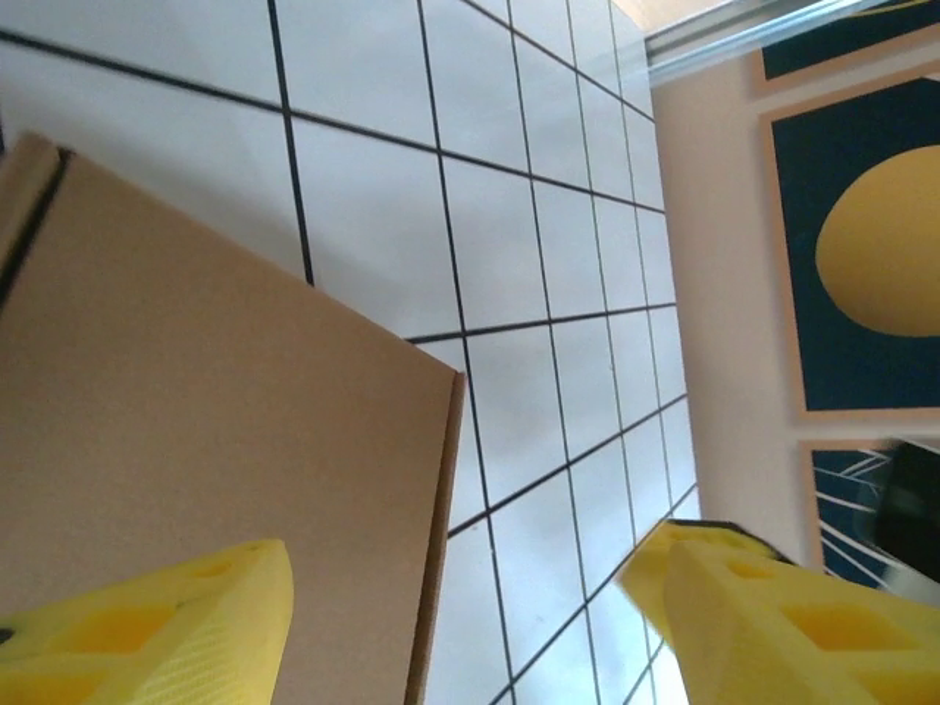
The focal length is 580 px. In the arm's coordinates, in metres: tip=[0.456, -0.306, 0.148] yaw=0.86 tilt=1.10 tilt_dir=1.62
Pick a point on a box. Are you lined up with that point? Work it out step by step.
Box: at (191, 441)
Spot straight below the gripper: (178, 532)
Offset right in the picture ≈ 0.001 m
Offset up in the picture ≈ 0.023 m
Picture right, in the arm's axes = (cos(yaw), sin(yaw)) = (cos(0.86), sin(0.86)) = (0.652, 0.758)
Picture up, in the arm's axes = (-sin(yaw), cos(yaw)) = (-0.758, 0.652)
Move = offset right × picture right + offset up × picture up = 0.001 × (0.652, 0.758) + 0.023 × (-0.758, 0.652) = (-0.017, 0.016) m
New position = tip + move = (0.456, -0.306) + (-0.017, 0.016) = (0.439, -0.290) m
Distance to move = √((-0.017)² + 0.016²) = 0.023 m
Lined up (within 0.02 m)? 0.023 ≥ 0.02, so no
